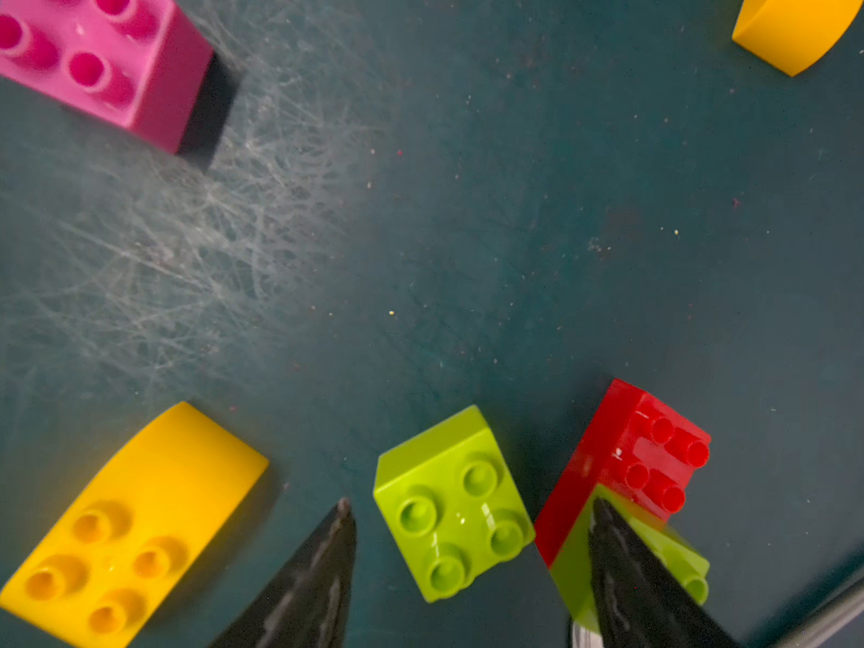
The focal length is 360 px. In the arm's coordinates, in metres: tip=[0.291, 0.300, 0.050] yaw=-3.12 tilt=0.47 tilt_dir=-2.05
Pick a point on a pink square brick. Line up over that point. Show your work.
Pink square brick: at (118, 57)
Going straight down, the gripper lands at: (465, 525)
Error right in the image ≈ -0.083 m
Error up in the image ≈ 0.109 m
Image right, in the arm's axes = (cos(yaw), sin(yaw)) = (cos(-3.12), sin(-3.12)) = (-1.000, -0.022)
Image up, in the arm's axes = (-sin(yaw), cos(yaw)) = (0.022, -1.000)
Move = error right × image right + error up × image up = -0.083 × (-1.000, -0.022) + 0.109 × (0.022, -1.000) = (0.085, -0.107) m
Goal = tip + move = (0.291, 0.300) + (0.085, -0.107) = (0.376, 0.193) m
Length of the move = √(0.085² + (-0.107)²) = 0.137 m
Lined up already (within 0.02 m)? 0.137 ≥ 0.02, so no
